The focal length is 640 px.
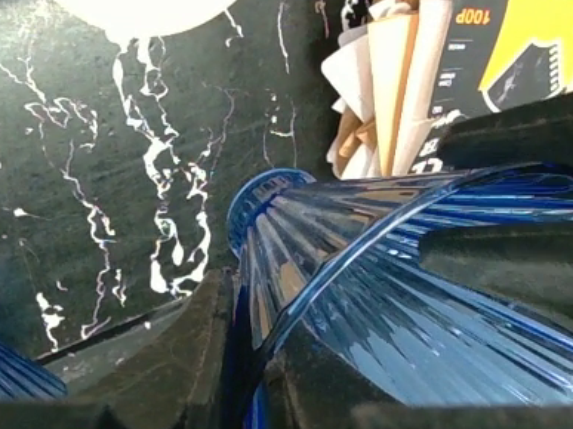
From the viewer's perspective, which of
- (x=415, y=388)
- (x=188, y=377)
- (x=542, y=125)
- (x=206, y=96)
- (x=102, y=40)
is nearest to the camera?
(x=188, y=377)

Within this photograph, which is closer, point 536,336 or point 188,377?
point 188,377

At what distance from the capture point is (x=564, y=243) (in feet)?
0.353

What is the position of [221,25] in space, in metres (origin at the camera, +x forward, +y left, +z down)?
(0.316, 0.033, -0.094)

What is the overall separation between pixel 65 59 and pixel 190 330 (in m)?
0.212

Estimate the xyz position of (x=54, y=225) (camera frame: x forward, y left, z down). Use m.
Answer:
(0.319, 0.118, 0.006)

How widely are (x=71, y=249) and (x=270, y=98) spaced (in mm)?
135

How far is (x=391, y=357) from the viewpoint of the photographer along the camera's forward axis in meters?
0.152

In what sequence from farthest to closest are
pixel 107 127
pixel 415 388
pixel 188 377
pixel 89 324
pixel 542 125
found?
pixel 89 324, pixel 107 127, pixel 415 388, pixel 542 125, pixel 188 377

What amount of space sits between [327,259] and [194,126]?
24.3 centimetres

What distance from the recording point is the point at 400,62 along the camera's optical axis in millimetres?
338

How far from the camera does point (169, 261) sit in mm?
375

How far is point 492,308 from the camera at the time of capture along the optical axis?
0.153 meters

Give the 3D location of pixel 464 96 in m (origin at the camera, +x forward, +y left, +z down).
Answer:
(0.362, -0.099, -0.066)

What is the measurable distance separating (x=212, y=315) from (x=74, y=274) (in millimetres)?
252

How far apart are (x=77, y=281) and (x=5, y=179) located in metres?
0.077

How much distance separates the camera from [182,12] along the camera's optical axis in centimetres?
27.2

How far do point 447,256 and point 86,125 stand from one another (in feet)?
0.731

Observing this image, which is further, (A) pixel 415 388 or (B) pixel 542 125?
(A) pixel 415 388

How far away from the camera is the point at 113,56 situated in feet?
0.958

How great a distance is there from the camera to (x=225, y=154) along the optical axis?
35.9 cm

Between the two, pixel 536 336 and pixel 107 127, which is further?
pixel 107 127

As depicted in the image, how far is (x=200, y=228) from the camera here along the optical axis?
376 millimetres
